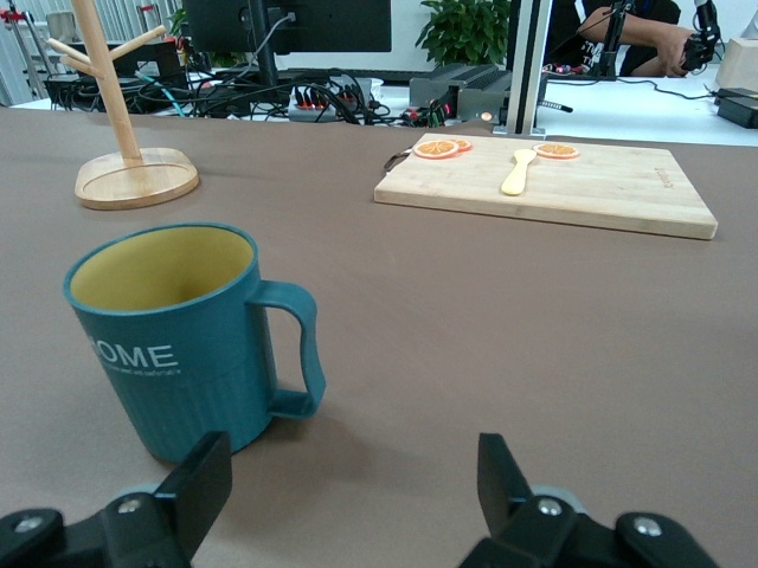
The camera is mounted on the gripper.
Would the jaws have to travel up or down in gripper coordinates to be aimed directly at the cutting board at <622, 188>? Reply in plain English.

In the tool frame, pointing straight at the cutting board at <622, 188> requires the gripper to move up.

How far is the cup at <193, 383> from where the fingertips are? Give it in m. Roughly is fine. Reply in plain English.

The gap from the gripper tips to the cup at <193, 383> is around 0.08 m.

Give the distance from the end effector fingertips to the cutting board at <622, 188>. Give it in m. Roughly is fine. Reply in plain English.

Measured at the fingertips, my distance to the cutting board is 0.45 m.

